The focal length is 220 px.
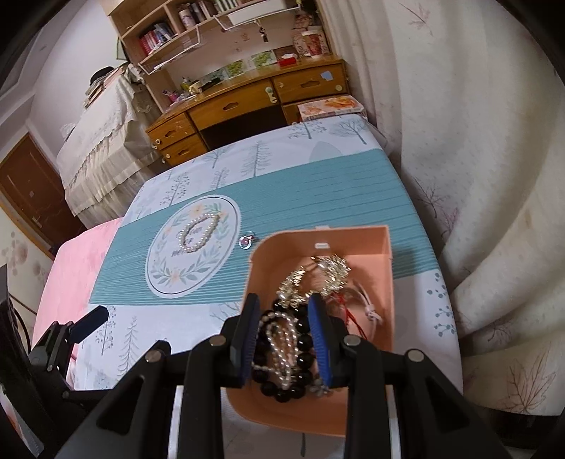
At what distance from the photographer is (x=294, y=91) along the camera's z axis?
842 mm

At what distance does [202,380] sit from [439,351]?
0.198 m

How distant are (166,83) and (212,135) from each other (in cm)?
71.6

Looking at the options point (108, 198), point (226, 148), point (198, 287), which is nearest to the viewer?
point (198, 287)

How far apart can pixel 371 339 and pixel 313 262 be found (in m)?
0.104

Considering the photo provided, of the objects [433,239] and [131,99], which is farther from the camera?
[131,99]

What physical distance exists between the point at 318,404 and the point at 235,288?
0.161 metres

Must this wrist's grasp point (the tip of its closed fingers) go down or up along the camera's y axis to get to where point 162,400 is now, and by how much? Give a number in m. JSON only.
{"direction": "down", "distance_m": 0.017}

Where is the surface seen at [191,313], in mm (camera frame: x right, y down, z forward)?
(-119, 91, 251)

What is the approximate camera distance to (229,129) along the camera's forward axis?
105.3cm

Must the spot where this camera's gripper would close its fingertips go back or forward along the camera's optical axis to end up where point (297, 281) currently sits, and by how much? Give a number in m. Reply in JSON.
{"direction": "forward", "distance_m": 0.083}

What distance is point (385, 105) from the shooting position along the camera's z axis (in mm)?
455

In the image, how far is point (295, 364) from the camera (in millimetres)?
159

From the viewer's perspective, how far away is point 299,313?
0.182 meters

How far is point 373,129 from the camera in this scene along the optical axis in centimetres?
45.5

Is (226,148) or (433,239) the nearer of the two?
(433,239)

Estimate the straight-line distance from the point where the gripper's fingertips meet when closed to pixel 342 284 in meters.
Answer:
0.066

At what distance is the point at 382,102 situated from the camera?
17.94 inches

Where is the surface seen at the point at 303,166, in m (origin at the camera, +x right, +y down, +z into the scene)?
(0.034, -0.131, 0.351)

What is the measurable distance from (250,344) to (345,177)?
0.284m

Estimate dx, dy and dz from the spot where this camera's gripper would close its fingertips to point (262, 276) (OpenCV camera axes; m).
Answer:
(-0.023, -0.003, 0.088)

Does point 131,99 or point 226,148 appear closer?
point 226,148

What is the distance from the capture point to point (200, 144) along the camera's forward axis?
1118mm

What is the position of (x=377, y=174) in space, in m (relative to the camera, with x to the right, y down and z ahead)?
(0.140, -0.103, 0.290)

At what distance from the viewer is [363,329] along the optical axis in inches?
7.11

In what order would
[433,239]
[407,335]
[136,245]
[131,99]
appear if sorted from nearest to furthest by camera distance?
[407,335] → [136,245] → [433,239] → [131,99]

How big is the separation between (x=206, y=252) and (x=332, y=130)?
1.120 feet
